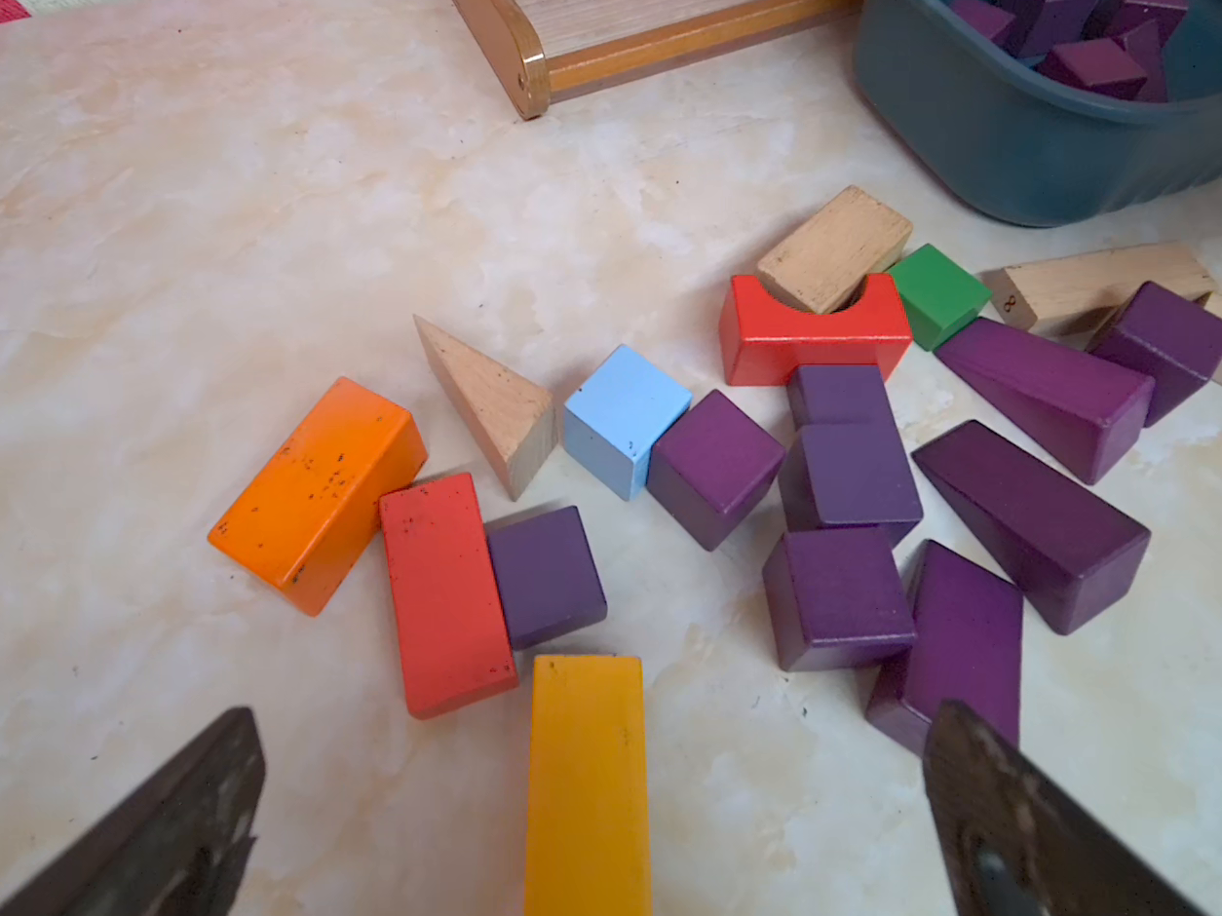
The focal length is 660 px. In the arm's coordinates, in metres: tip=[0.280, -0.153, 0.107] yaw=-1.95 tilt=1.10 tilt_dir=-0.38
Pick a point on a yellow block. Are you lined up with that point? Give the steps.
Yellow block: pixel (587, 835)
Where the gripper would land if lowered straight down: (589, 786)
Offset right in the picture ≈ -0.001 m
Offset up in the picture ≈ -0.009 m
Picture right, in the arm's axes = (cos(yaw), sin(yaw)) = (cos(-1.95), sin(-1.95)) = (-0.370, -0.929)
Picture up, in the arm's axes = (-sin(yaw), cos(yaw)) = (0.929, -0.370)
Move = offset right * picture right + offset up * picture up = -0.001 * (-0.370, -0.929) + (-0.009) * (0.929, -0.370) = (-0.008, 0.004) m
Goal = tip + move = (0.280, -0.153) + (-0.008, 0.004) = (0.272, -0.149) m
Length of the move = sqrt((-0.008)^2 + 0.004^2) = 0.009 m
Lined up (within 0.02 m)? 0.009 < 0.02, so yes
